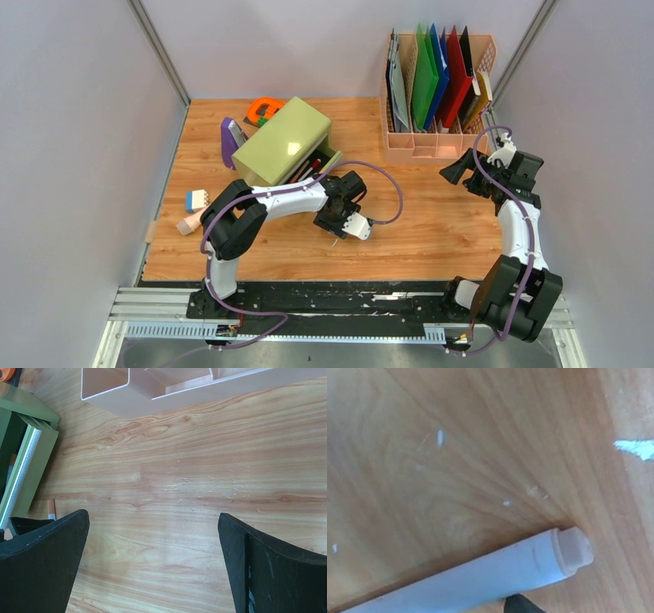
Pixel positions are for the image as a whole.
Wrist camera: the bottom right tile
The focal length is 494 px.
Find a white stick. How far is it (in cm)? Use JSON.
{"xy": [458, 589], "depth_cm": 14.5}
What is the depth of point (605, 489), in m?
0.118
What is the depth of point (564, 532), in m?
0.126
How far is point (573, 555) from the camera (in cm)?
12.5
